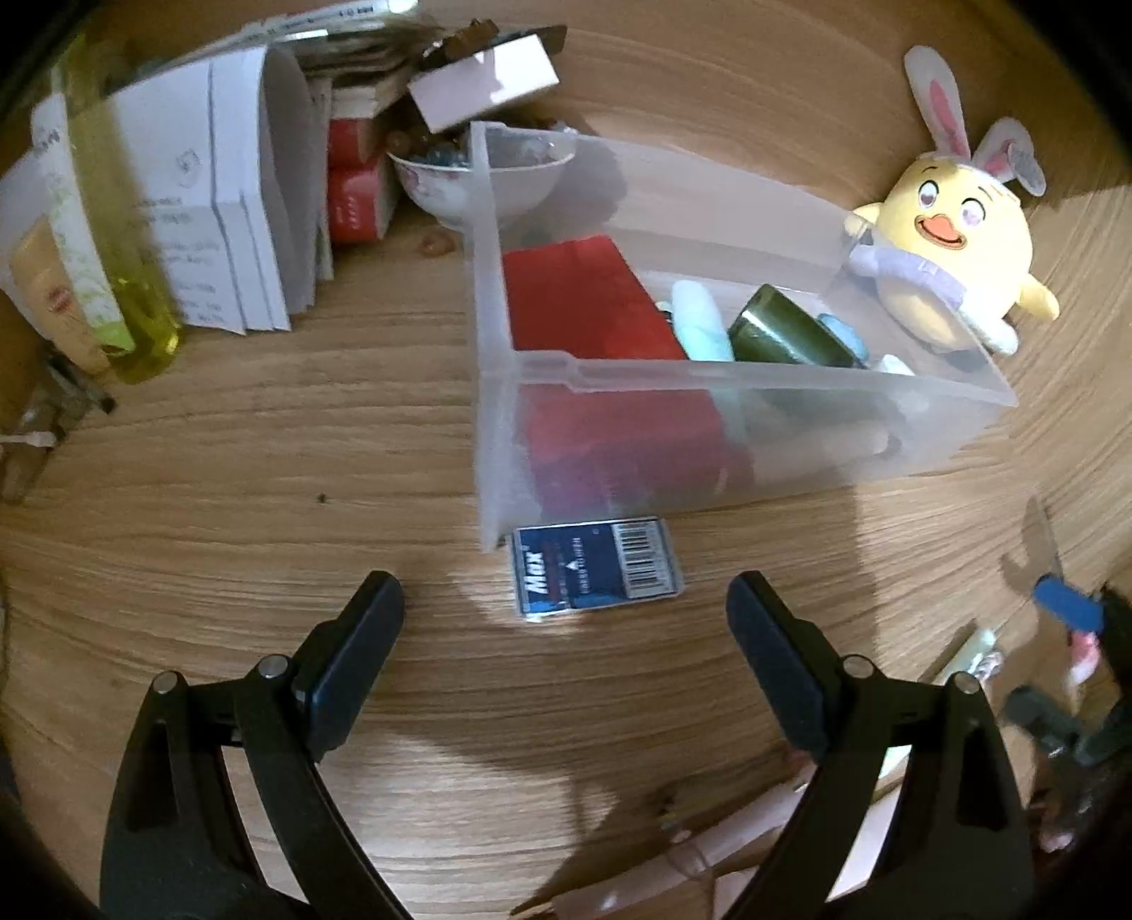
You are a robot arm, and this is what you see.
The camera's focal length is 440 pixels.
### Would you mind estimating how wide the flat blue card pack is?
Somewhere near 27 millimeters.

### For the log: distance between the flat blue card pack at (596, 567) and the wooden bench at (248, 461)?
Straight line: 130 millimeters.

